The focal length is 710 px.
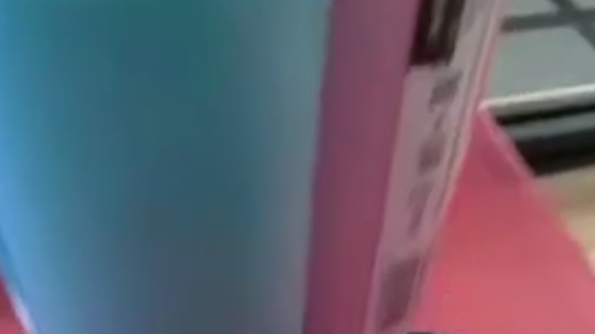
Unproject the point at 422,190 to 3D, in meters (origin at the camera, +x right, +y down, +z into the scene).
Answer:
(0.024, 0.005, 0.136)

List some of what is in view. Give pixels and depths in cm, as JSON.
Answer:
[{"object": "teal bottle", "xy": [117, 141], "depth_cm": 8.7}, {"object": "pink bottle", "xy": [424, 86], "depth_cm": 11.7}]

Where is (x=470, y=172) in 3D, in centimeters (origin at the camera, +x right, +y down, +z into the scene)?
(6.0, 0.2, 24.1)

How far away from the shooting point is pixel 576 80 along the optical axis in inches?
70.85

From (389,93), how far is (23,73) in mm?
56

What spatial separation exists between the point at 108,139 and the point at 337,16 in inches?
1.51

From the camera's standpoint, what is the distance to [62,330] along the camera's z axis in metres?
0.113

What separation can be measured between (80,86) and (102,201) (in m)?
0.017

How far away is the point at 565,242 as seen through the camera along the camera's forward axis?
0.222 m

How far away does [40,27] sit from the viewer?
78 millimetres

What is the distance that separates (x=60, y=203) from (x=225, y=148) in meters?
0.022

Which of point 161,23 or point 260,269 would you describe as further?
point 260,269

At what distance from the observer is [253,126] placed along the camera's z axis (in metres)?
0.093

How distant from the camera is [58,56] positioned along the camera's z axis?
0.262 ft

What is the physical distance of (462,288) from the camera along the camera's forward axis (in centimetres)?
20.8

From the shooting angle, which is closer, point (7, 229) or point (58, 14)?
point (58, 14)

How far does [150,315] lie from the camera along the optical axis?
0.107 m

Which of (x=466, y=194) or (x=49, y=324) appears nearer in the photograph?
(x=49, y=324)
